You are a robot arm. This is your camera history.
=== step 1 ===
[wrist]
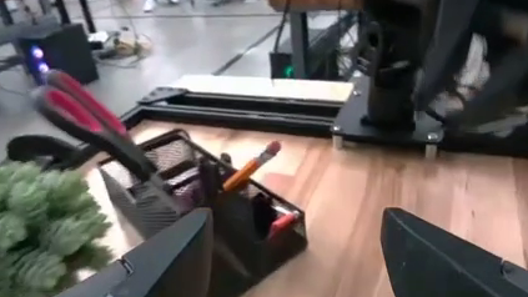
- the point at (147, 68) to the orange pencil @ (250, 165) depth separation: 323.4 centimeters
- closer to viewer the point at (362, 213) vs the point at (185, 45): the point at (362, 213)
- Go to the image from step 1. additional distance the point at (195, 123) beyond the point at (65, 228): 34.7 centimeters
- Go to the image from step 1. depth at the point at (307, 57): 162.4 centimeters
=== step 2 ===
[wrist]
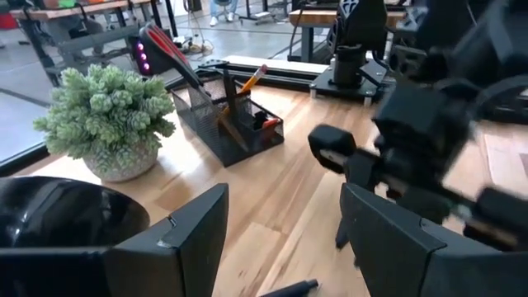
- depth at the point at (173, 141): 44.0 centimeters
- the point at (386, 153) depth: 23.3 centimeters
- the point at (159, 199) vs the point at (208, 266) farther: the point at (159, 199)
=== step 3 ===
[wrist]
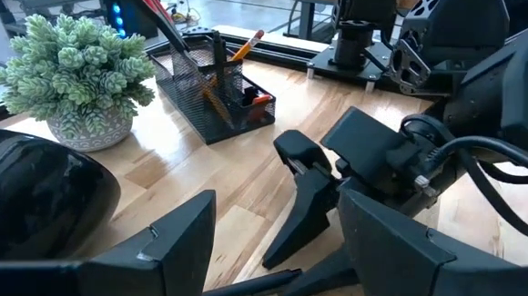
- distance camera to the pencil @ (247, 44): 30.7 centimeters
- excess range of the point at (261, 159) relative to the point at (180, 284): 28.1 centimeters
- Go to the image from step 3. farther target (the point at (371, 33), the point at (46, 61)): the point at (371, 33)
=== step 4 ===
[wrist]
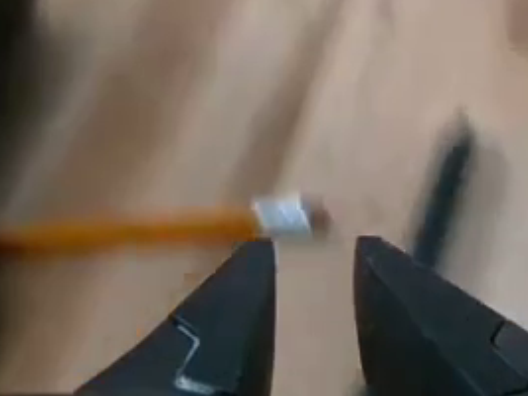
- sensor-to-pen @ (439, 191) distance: 18.5 centimeters
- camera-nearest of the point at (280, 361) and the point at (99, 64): the point at (280, 361)
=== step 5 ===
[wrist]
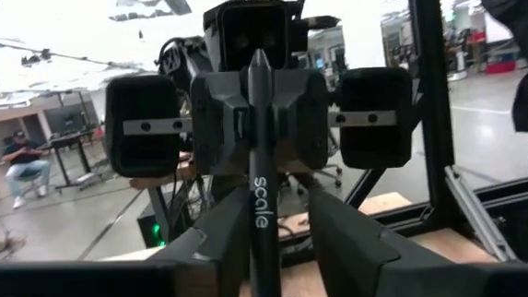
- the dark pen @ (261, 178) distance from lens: 11.2 centimeters
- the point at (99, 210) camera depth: 368.8 centimeters
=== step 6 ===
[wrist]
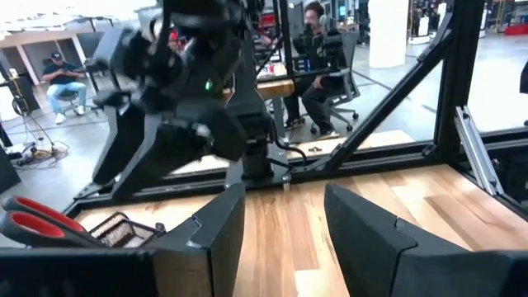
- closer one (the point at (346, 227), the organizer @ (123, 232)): the point at (346, 227)
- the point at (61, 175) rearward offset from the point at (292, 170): 223.1 centimeters
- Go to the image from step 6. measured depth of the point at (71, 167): 291.4 centimeters
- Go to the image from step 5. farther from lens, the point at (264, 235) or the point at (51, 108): the point at (51, 108)
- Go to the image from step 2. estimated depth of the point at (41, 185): 17.9 centimeters
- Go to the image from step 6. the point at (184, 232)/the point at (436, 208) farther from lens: the point at (436, 208)
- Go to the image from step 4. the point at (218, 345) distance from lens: 6.8 centimeters
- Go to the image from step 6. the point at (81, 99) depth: 471.0 centimeters
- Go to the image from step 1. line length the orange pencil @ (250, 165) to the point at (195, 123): 33.2 centimeters
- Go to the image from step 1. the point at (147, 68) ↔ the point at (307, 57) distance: 223.7 centimeters
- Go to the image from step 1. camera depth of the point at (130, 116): 59.5 centimeters
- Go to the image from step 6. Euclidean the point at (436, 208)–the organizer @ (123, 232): 47.0 centimeters
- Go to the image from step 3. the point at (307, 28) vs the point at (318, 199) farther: the point at (307, 28)
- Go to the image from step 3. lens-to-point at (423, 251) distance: 6.3 centimeters
